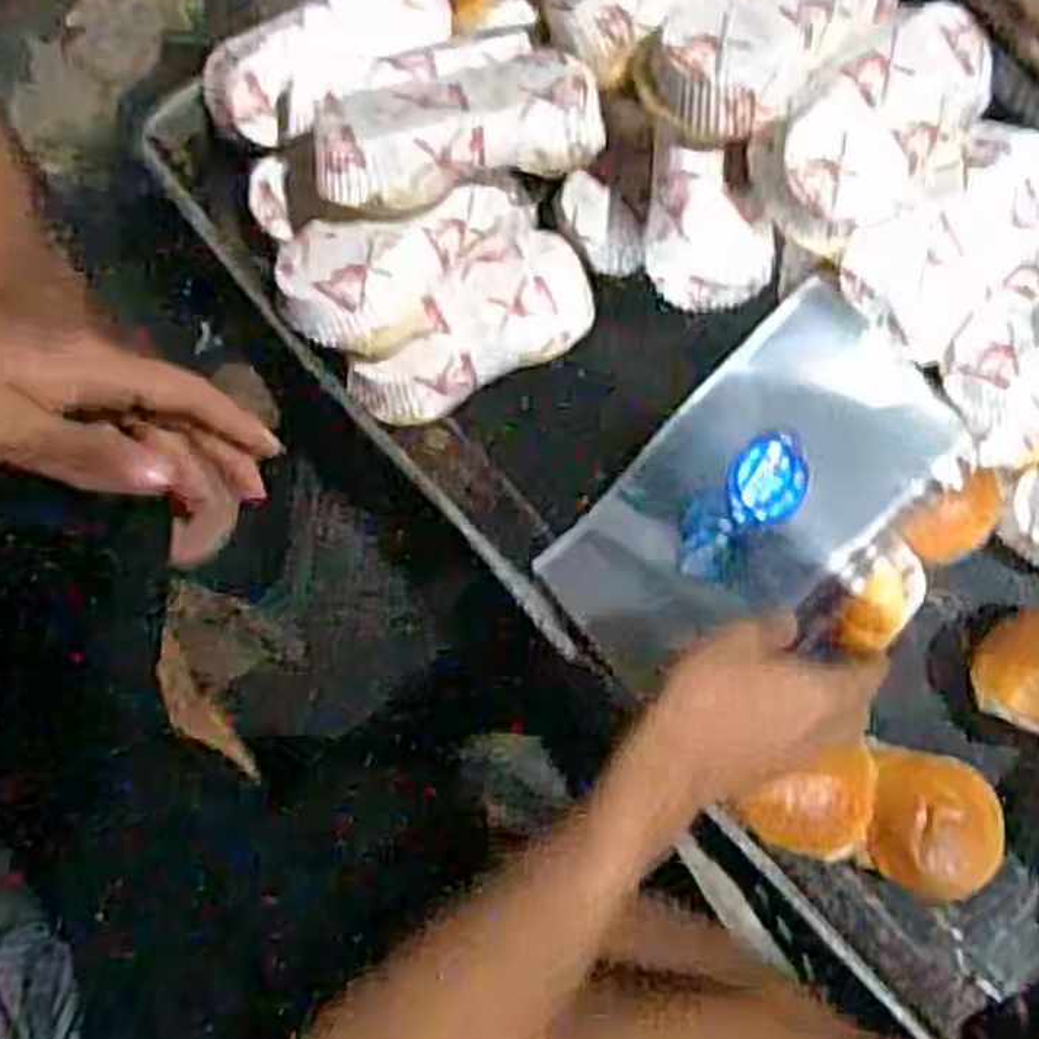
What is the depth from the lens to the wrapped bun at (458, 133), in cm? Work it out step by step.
Edges: (314, 168), (600, 98)
Actual size across the view ≈ 14.6 cm
Apparent size = sqrt((600 - 314)^2 + (168 - 98)^2) = 294 px
Focal length ≈ 1110 px
Depth = focal length * actual size / apparent size = 1110 * 14.6 / 294 = 55.1 cm
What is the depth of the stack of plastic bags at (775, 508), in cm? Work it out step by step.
Edges: (600, 656), (904, 352)
Actual size across the view ≈ 22.0 cm
Apparent size = sqrt((904 - 600)^2 + (656 - 352)^2) = 430 px
Depth = focal length * actual size / apparent size = 1110 * 22.0 / 430 = 56.8 cm
